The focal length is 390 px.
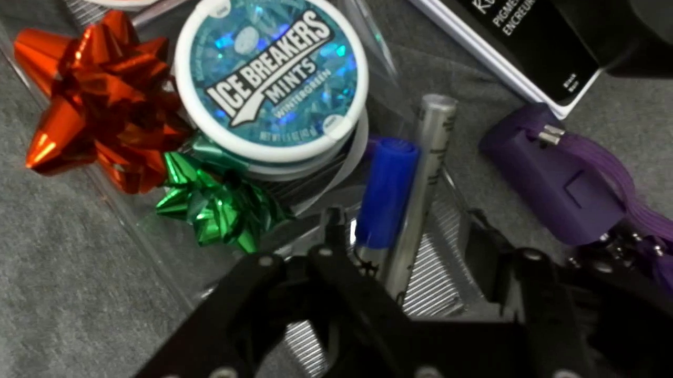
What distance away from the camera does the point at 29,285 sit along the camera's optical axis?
0.691 ft

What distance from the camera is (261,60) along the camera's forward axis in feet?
0.518

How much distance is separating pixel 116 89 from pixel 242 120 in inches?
1.72

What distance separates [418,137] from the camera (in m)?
0.156

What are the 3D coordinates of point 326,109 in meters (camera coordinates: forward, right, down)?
(0.160, -0.004, -0.034)

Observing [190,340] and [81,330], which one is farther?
[81,330]

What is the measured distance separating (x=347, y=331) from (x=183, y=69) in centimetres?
11.4

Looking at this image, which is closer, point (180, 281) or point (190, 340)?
point (190, 340)

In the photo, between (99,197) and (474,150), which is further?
(474,150)

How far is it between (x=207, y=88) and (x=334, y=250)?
0.265ft

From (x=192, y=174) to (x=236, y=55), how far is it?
5.1 centimetres

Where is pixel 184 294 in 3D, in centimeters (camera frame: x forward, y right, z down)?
(22.1, -8.7, 5.9)

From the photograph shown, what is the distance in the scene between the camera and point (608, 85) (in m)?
0.233

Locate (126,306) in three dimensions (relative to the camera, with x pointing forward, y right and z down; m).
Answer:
(0.219, -0.118, 0.066)

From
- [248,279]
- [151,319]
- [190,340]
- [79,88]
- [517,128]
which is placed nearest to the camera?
[190,340]

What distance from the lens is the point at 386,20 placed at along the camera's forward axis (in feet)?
0.683

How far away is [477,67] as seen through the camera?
21.6 centimetres

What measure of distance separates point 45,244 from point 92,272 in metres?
0.028

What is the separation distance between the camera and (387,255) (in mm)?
170

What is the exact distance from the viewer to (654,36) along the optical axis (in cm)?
16.4

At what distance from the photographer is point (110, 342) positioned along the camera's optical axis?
8.70 inches

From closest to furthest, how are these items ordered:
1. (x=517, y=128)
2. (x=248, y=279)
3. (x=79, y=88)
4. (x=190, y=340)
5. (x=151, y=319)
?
(x=190, y=340)
(x=248, y=279)
(x=79, y=88)
(x=517, y=128)
(x=151, y=319)

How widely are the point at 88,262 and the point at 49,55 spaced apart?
128 mm
